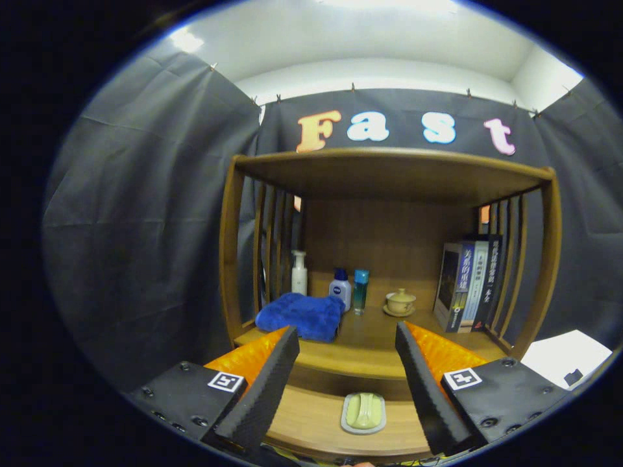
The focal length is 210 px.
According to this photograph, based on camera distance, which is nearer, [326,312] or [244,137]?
[326,312]

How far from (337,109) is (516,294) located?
1.299 metres

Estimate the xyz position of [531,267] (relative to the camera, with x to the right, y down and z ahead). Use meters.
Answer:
(0.930, 0.160, 0.527)

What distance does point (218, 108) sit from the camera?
3.055ft

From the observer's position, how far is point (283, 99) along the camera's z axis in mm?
1198

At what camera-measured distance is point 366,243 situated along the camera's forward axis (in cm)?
61.8

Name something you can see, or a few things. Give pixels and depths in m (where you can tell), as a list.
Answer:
- white-and-blue bottle (341,288): 0.555 m
- saucer (400,312): 0.493 m
- folded blue towel (301,316): 0.401 m
- pulled-out wooden drawer (311,421)
- grey dish (363,412)
- white pump bottle (299,272): 0.586 m

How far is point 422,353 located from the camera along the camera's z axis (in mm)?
84

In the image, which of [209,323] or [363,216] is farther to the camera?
[209,323]

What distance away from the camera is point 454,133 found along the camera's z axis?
0.803 meters

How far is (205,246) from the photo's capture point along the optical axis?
0.950 metres

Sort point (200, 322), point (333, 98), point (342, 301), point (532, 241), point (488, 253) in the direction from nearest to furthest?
point (488, 253) → point (342, 301) → point (532, 241) → point (200, 322) → point (333, 98)

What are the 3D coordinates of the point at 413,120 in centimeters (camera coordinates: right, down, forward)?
(50.9, -71.3, 88.8)

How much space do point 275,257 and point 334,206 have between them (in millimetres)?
265

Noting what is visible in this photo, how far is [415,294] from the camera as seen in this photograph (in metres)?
0.559

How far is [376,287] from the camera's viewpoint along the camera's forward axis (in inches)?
23.67

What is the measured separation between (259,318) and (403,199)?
1.668 feet

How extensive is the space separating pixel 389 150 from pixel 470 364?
12.17 inches
